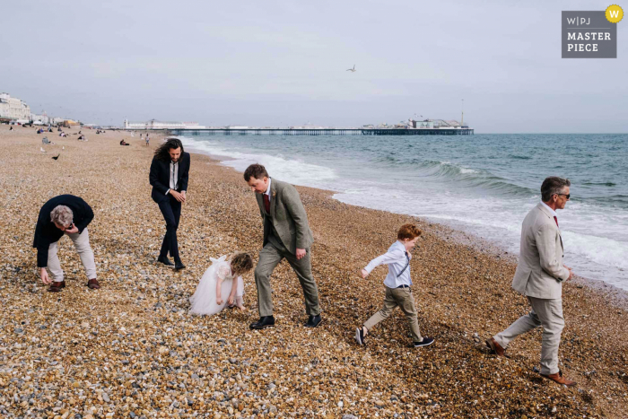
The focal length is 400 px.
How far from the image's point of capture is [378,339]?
4.68 metres

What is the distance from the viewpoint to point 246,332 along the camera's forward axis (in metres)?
4.51

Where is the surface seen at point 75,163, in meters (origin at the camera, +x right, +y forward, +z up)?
(-11.39, 19.27, 2.19)

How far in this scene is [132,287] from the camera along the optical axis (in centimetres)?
540

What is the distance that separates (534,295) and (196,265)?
15.8ft

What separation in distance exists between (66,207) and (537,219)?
486cm

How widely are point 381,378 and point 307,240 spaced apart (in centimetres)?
156

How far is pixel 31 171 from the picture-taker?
50.1 ft

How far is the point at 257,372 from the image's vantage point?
3.79 meters

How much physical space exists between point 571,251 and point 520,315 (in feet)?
15.0

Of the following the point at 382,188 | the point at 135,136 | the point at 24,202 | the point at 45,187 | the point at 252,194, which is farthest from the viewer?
the point at 135,136

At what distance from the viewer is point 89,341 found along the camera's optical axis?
400cm

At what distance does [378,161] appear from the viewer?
3591 centimetres

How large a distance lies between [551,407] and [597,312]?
11.8 ft

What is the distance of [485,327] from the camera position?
5441mm

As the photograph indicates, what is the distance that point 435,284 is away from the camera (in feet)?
23.0

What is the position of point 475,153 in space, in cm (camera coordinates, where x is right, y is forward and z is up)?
(2020, 5056, 698)

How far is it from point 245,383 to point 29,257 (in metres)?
4.56

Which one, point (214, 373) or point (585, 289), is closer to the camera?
point (214, 373)

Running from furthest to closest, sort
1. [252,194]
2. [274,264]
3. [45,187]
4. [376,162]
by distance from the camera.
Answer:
[376,162] → [252,194] → [45,187] → [274,264]

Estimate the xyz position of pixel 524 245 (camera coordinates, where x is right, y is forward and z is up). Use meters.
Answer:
(2.03, 3.90, -0.35)

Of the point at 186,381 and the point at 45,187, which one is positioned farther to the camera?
the point at 45,187

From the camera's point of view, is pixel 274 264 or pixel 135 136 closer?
pixel 274 264
